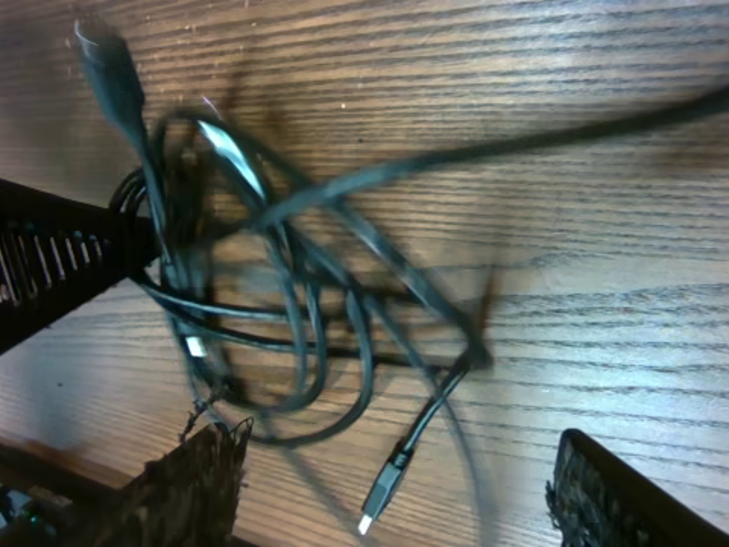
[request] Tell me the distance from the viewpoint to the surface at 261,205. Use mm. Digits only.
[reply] 189
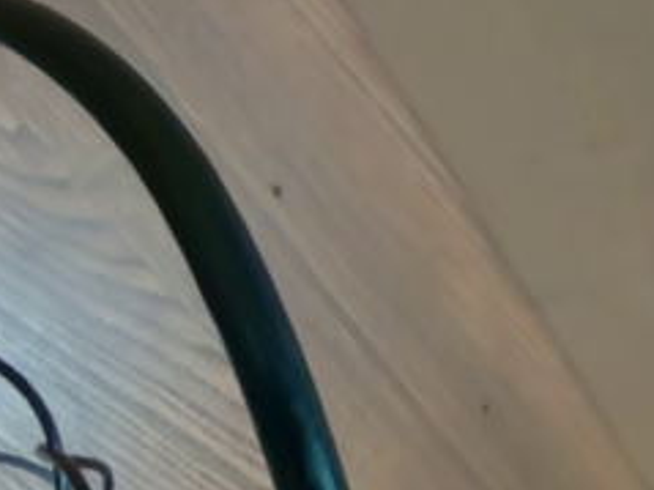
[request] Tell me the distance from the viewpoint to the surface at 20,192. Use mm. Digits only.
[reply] 476
